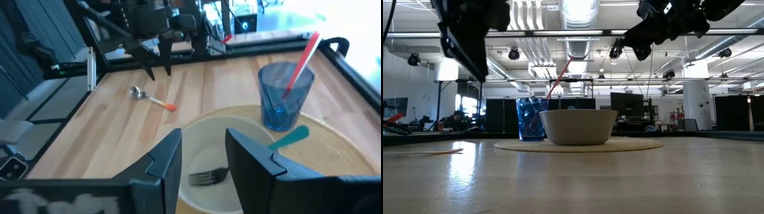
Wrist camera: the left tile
How far forward must the end effector still travel before its fingertips draw even with the bowl @ <205, 157>?
Options: 75 cm | 40 cm | 21 cm
21 cm
by how far is the bowl @ <205, 157> above or below the gripper axis in the wrist cam image
Options: down 16 cm | up 16 cm
down 16 cm
What left-right shift would put the TCP in line with the spoon @ <151, 99>?
Options: left 12 cm | right 12 cm
left 12 cm
